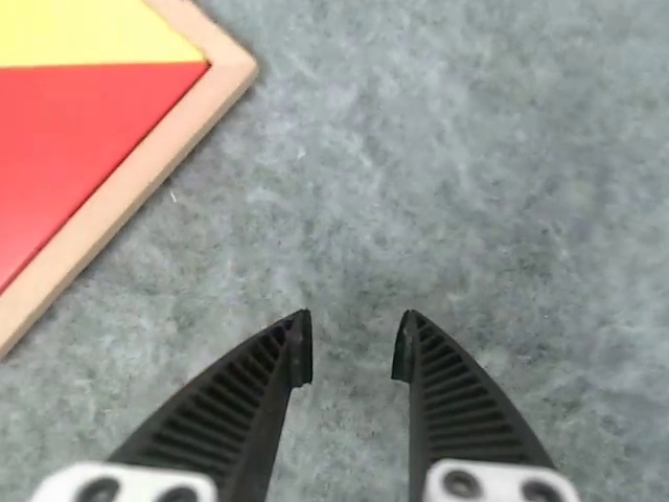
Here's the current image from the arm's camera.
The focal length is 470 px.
The camera is separated from the spot at pixel (210, 121) by 0.149 m.
distance from the spot at pixel (471, 150) to the spot at pixel (16, 61) is roughly 0.144 m
In this image, the depth of the spot at pixel (382, 392) is roughly 0.158 m.
The camera is separated from the spot at pixel (157, 23) by 0.141 m.
